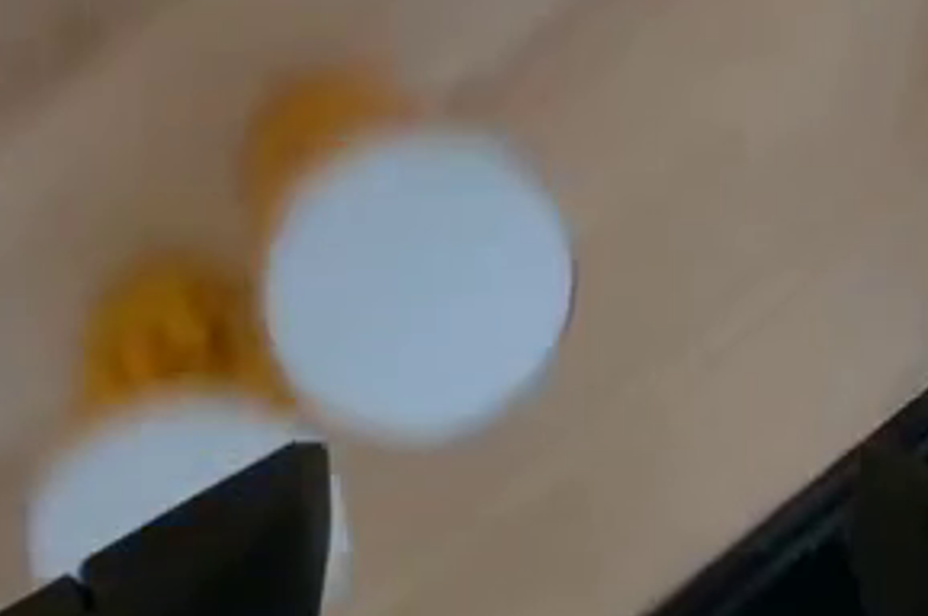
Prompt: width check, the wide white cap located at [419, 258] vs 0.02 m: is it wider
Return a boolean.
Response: True

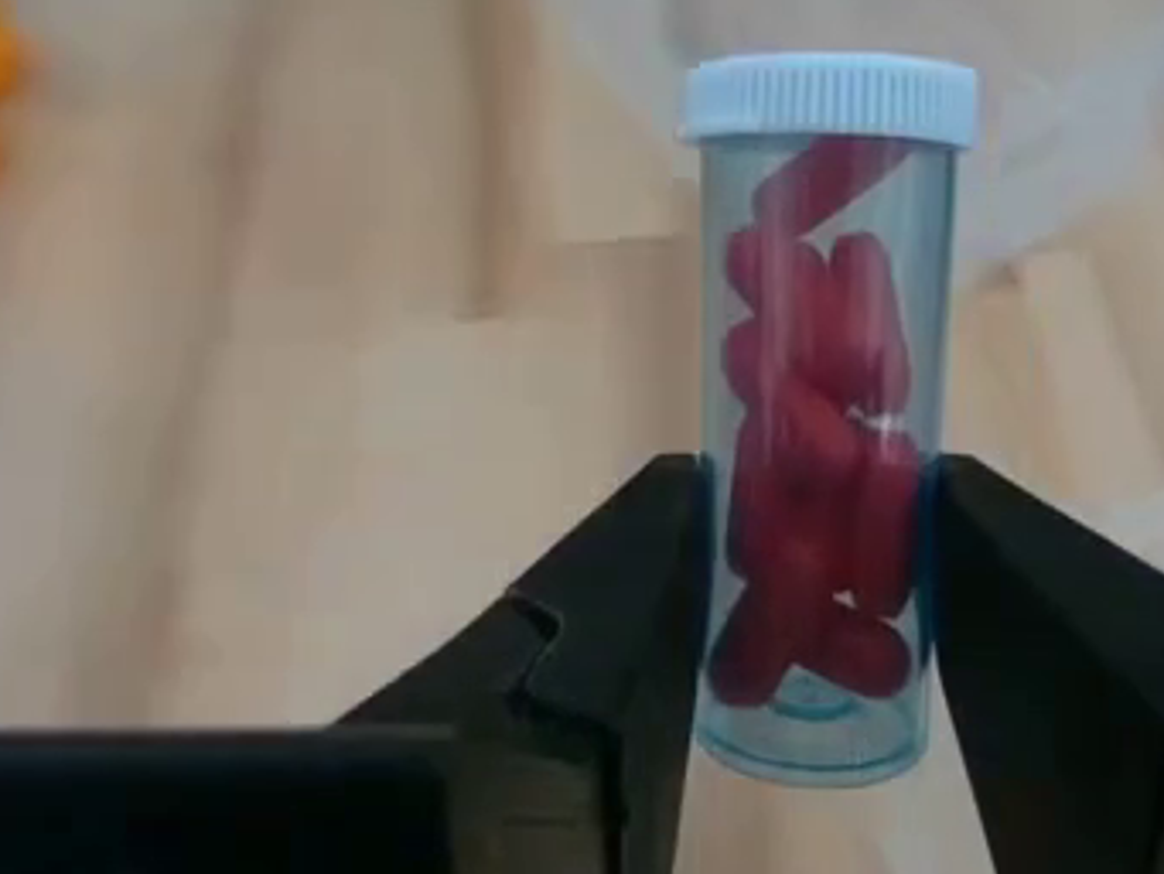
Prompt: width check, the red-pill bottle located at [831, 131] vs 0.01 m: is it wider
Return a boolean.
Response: True

